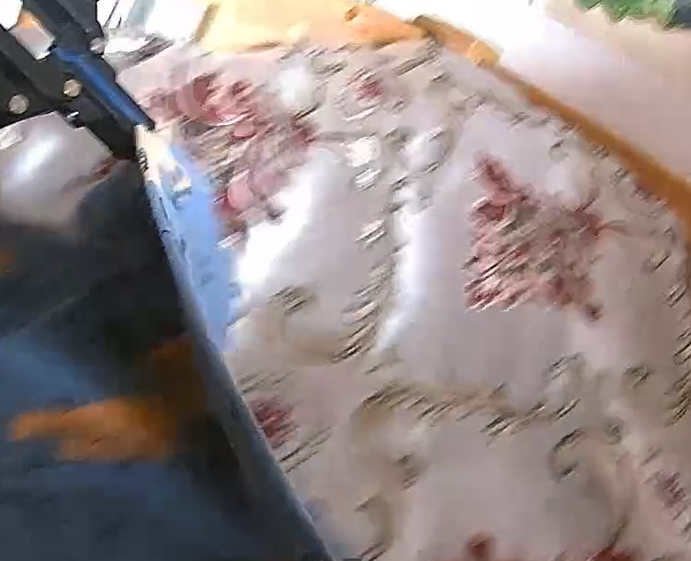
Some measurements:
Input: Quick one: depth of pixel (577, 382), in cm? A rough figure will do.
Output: 40
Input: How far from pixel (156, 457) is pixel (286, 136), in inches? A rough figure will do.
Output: 11
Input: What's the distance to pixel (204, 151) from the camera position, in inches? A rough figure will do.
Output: 17
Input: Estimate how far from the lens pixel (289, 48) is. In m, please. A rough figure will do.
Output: 0.57
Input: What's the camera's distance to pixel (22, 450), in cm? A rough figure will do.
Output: 26
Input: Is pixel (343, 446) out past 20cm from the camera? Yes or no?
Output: Yes
